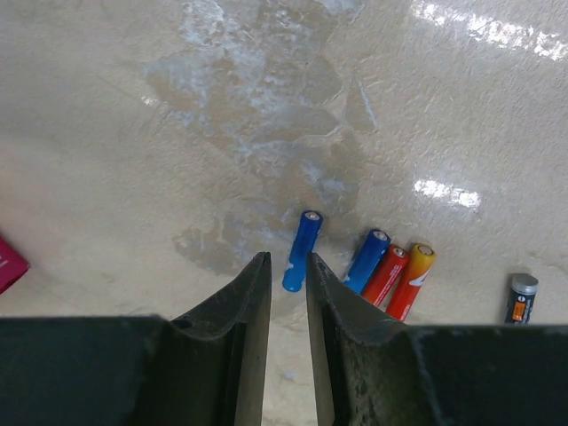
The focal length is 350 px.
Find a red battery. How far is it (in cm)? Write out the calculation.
Position in the image: (395, 261)
Edges: (376, 270), (395, 281)
Size in pixels = √((395 − 376)² + (281 − 270)²) = 22 px
Real size ≈ 1.0 cm
Depth = focal length × real size ÷ size in pixels = 350 × 1.0 ÷ 22 = 15.9 cm
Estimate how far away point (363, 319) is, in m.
0.08
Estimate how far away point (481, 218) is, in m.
0.15
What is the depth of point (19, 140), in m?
0.17
